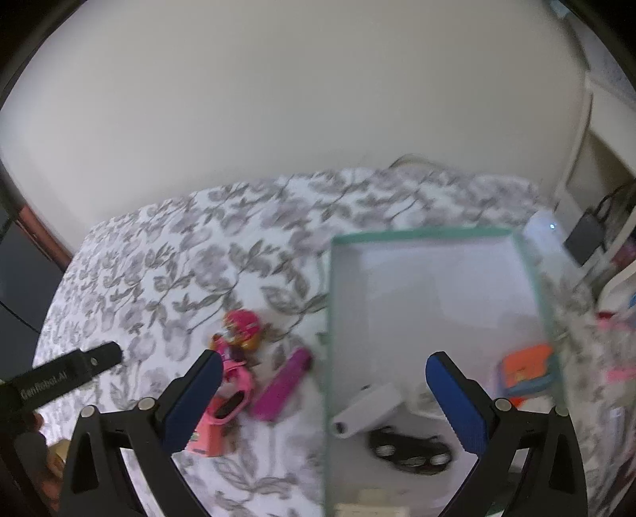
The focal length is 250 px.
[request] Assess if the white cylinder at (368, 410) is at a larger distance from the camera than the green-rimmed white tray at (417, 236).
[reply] No
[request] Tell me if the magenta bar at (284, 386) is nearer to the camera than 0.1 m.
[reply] No
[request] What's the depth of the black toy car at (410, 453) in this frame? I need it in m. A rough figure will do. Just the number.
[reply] 0.14
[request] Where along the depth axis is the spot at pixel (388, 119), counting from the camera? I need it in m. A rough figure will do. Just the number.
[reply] 0.33
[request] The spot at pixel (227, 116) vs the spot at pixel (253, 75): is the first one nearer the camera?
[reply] No
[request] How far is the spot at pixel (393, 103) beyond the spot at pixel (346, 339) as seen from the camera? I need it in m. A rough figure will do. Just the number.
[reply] 0.07
